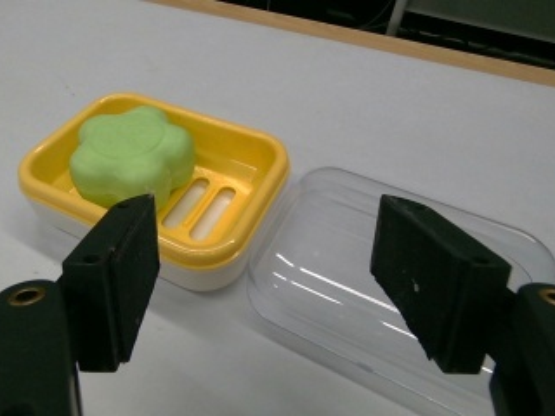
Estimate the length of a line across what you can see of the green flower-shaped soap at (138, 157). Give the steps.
Physical span: about 6.0 cm
Endpoints: (73, 155), (193, 159)
Span in pixels = sqrt((193 - 73)^2 + (159 - 155)^2) = 120 px
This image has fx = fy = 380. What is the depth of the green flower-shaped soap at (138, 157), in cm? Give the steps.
Distance = focal length * physical span / span in pixels = 380 * 6.0 / 120 = 19.0 cm
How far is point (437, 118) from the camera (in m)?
0.277
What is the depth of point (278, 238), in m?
0.207
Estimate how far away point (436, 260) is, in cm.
7.6
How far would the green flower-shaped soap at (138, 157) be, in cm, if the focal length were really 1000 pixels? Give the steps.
Distance = focal length * physical span / span in pixels = 1000 * 6.0 / 120 = 50.0 cm
